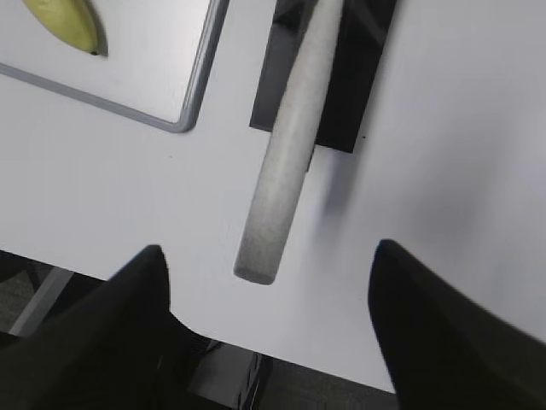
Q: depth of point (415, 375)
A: 91 mm
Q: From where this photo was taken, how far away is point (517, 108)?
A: 288 mm
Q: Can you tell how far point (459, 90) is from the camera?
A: 289 mm
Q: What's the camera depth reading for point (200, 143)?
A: 318 mm
